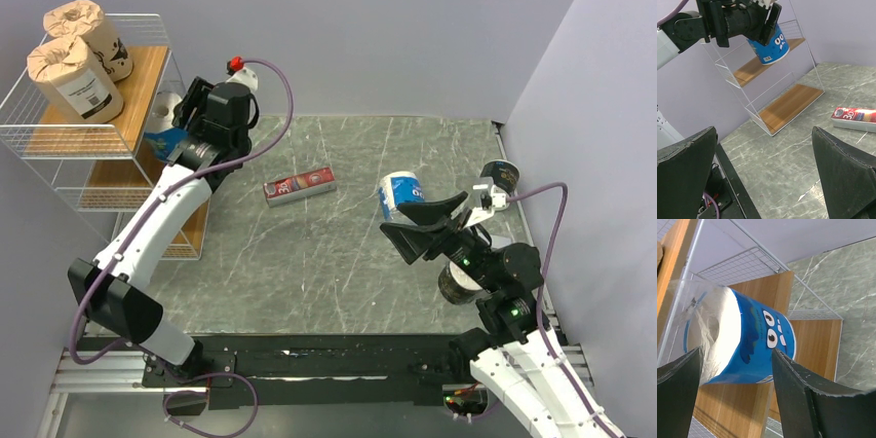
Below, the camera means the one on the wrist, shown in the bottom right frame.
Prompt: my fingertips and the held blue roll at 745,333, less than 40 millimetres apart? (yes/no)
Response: Yes

